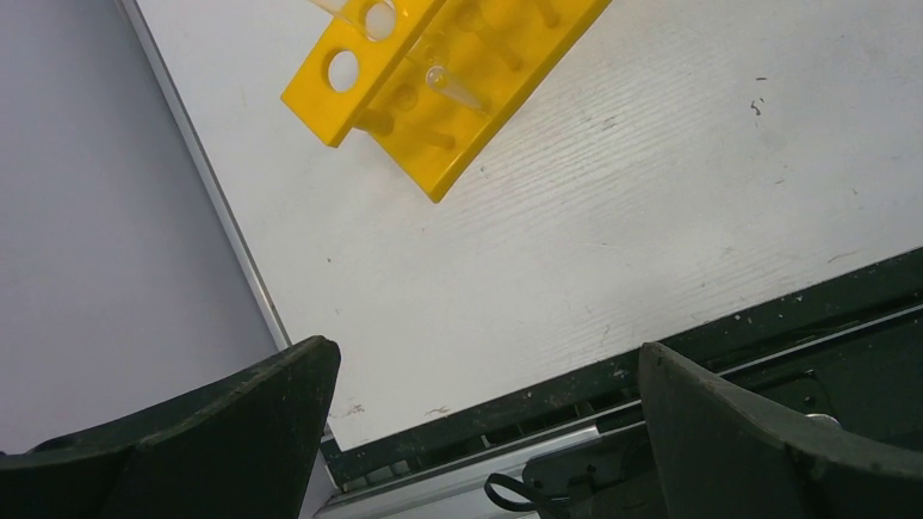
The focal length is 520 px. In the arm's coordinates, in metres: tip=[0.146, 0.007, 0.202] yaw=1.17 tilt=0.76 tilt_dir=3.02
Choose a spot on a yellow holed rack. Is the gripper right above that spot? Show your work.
Yellow holed rack: at (475, 47)
Spot straight below the gripper: (576, 271)
Error right in the picture ≈ -0.066 m
Error up in the picture ≈ 0.141 m
Picture right, in the arm's axes = (cos(yaw), sin(yaw)) = (cos(1.17), sin(1.17)) = (0.390, 0.921)
Picture up, in the arm's axes = (-sin(yaw), cos(yaw)) = (-0.921, 0.390)
Move = error right · picture right + error up · picture up = -0.066 · (0.390, 0.921) + 0.141 · (-0.921, 0.390) = (-0.156, -0.006) m
Goal = tip + move = (0.146, 0.007) + (-0.156, -0.006) = (-0.010, 0.001) m
Length of the move = √((-0.156)² + (-0.006)²) = 0.156 m
Lined up (within 0.02 m)? 0.156 ≥ 0.02, so no
